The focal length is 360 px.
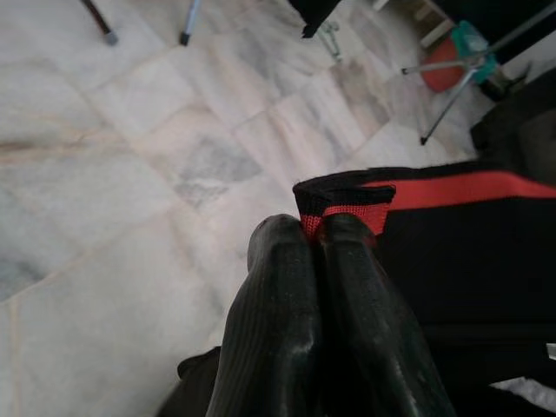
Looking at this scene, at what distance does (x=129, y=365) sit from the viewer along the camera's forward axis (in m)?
0.610

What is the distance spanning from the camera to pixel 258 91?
1043 mm

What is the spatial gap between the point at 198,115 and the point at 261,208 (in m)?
0.283

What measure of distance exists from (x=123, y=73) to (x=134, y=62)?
43mm

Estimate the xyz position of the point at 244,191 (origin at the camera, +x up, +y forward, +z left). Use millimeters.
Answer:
(43, 888, 94)

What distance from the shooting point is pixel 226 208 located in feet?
2.765

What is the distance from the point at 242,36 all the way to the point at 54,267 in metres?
0.850

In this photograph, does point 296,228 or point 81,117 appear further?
point 81,117

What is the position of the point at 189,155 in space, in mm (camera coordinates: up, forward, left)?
(128, 840, 220)

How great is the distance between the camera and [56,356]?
1.843 feet

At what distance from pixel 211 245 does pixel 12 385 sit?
401mm

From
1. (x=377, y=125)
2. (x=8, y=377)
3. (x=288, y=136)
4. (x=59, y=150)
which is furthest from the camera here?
(x=377, y=125)

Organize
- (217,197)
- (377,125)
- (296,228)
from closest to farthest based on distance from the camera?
(296,228), (217,197), (377,125)

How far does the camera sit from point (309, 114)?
3.742 feet

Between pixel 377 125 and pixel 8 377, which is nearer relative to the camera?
pixel 8 377

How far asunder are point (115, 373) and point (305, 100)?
3.018 feet

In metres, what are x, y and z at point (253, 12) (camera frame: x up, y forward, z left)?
(0.657, 1.174, 0.097)

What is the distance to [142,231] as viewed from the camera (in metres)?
0.714

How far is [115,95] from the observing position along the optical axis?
79.6 cm

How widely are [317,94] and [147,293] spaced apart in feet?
2.808

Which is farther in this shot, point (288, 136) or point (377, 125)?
point (377, 125)

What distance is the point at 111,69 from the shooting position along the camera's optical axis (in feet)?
2.660

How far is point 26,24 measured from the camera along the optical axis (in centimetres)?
76.7
